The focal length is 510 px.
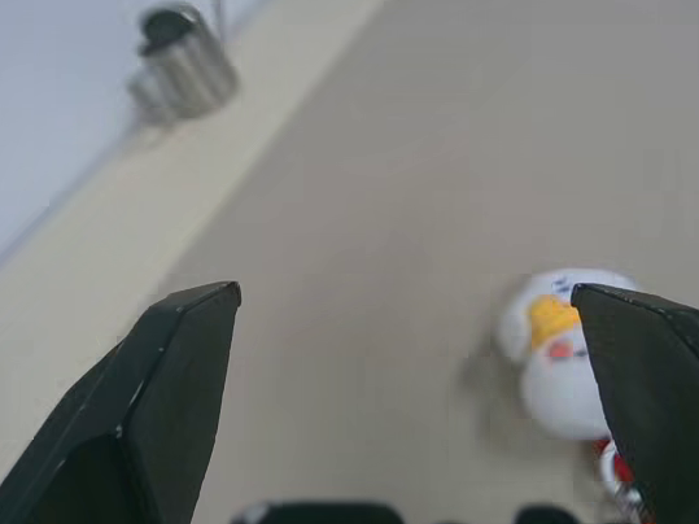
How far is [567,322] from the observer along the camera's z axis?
199mm

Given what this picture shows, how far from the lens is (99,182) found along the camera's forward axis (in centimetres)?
56.3

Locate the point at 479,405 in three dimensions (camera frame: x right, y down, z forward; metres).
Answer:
(0.059, 0.066, 0.236)

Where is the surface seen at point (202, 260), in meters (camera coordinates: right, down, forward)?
(-0.112, -0.002, 0.398)

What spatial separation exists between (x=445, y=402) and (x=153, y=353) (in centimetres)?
19.5

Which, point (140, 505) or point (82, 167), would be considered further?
point (82, 167)

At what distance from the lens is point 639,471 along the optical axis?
78mm

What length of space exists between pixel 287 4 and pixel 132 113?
0.276 metres

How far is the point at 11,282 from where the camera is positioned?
0.494m

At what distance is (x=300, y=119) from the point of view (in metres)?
0.486

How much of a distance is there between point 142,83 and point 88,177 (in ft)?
0.398

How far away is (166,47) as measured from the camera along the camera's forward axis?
56.0 centimetres

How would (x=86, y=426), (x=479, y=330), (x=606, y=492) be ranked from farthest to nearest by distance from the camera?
(x=479, y=330) → (x=606, y=492) → (x=86, y=426)

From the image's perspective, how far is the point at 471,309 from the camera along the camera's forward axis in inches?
10.61

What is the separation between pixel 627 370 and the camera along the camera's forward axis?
83 mm

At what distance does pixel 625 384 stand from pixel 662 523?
21 mm

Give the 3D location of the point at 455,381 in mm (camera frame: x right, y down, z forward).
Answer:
(51, 57, 247)

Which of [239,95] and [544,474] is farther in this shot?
[239,95]

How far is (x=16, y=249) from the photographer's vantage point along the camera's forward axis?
53.0cm

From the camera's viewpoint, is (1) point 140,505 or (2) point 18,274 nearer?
(1) point 140,505

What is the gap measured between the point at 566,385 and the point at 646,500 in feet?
0.396

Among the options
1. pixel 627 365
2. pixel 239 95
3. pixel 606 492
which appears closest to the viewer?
pixel 627 365

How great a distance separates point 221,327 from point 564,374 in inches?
5.75
